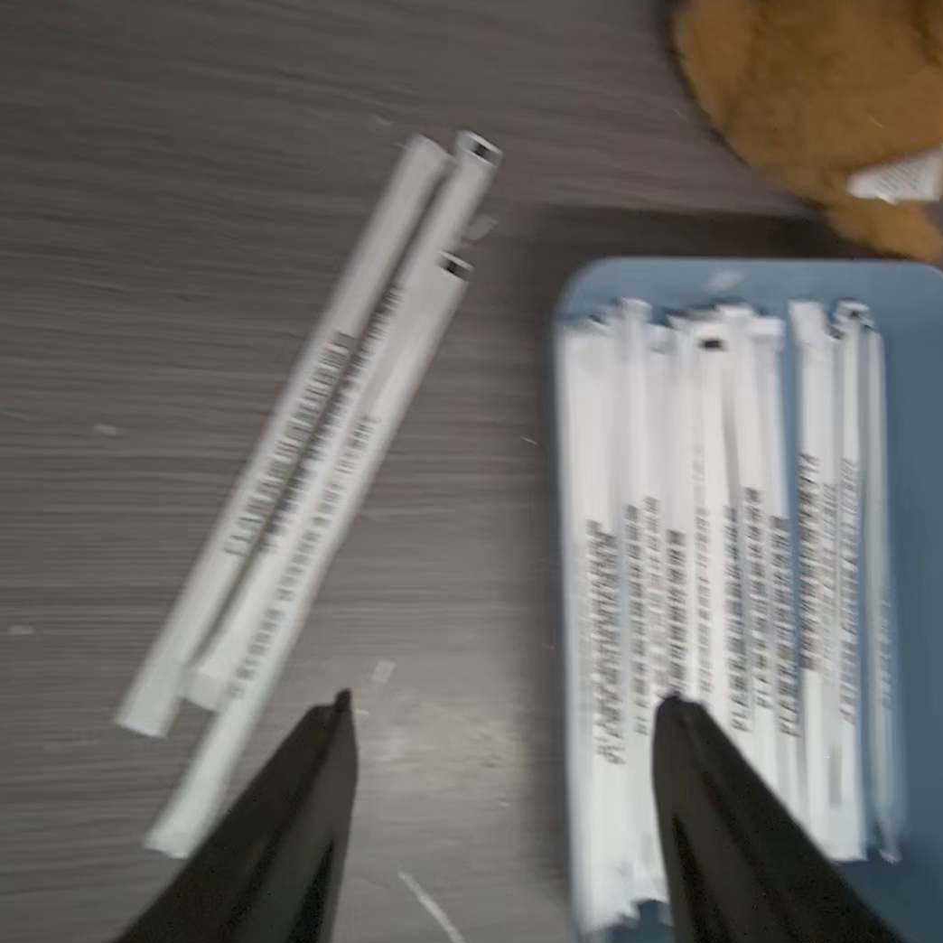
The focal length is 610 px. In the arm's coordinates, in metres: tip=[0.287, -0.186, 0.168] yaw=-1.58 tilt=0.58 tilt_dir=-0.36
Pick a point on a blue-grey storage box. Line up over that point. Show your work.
Blue-grey storage box: at (931, 895)
Where the gripper would land: (406, 562)
Error right in the picture ≈ 0.215 m
Error up in the picture ≈ -0.131 m
Picture right, in the arm's axes = (cos(yaw), sin(yaw)) = (cos(-1.58), sin(-1.58)) = (-0.009, -1.000)
Picture up, in the arm's axes = (-sin(yaw), cos(yaw)) = (1.000, -0.009)
Move = error right × picture right + error up × picture up = 0.215 × (-0.009, -1.000) + (-0.131) × (1.000, -0.009) = (-0.133, -0.214) m
New position = tip + move = (0.287, -0.186) + (-0.133, -0.214) = (0.154, -0.400) m
Distance to move = √((-0.133)² + (-0.214)²) = 0.252 m
Lined up before moving (within 0.02 m)? 0.252 ≥ 0.02, so no
